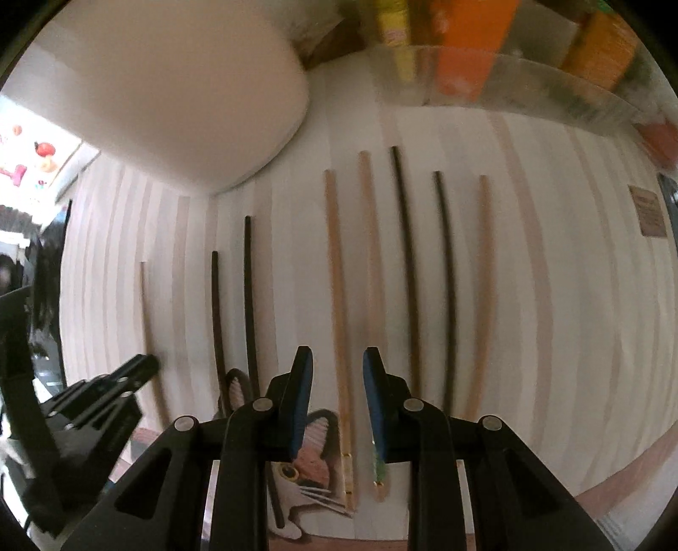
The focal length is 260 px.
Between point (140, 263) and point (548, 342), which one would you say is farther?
point (140, 263)

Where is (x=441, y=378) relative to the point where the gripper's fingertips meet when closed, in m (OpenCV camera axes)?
(0.066, 0.022, 0.026)

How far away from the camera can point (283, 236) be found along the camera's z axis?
18.1 centimetres

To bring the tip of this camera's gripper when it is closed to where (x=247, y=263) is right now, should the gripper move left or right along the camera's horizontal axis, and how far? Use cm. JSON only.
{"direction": "left", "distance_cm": 6.8}

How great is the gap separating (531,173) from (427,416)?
0.625 feet

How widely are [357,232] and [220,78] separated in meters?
0.133

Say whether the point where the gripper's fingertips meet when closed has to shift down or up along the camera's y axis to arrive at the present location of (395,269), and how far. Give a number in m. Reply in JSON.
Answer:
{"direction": "up", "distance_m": 0.049}

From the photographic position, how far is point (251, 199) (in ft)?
0.612

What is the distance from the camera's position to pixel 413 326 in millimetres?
161

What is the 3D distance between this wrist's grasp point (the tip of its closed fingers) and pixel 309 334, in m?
0.050

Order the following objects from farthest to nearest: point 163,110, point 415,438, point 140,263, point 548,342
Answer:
point 140,263
point 548,342
point 163,110
point 415,438

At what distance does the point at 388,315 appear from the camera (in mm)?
165

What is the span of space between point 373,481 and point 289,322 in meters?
0.135

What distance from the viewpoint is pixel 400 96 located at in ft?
0.549

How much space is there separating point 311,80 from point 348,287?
19.3cm

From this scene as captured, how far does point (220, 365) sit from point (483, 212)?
223mm

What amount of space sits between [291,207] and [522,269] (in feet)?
0.556

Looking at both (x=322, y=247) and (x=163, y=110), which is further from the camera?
(x=322, y=247)

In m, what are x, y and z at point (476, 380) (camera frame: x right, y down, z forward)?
(0.092, 0.061, 0.150)

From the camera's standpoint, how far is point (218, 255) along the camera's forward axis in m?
0.190

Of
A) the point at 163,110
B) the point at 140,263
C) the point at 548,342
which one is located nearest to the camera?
the point at 163,110

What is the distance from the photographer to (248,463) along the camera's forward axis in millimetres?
59

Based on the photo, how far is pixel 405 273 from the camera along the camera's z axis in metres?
0.164

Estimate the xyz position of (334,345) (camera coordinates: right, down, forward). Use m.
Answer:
(-0.003, 0.037, 0.169)

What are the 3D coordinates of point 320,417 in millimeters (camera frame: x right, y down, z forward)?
(-13, 88, 166)

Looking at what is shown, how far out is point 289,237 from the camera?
18.0cm
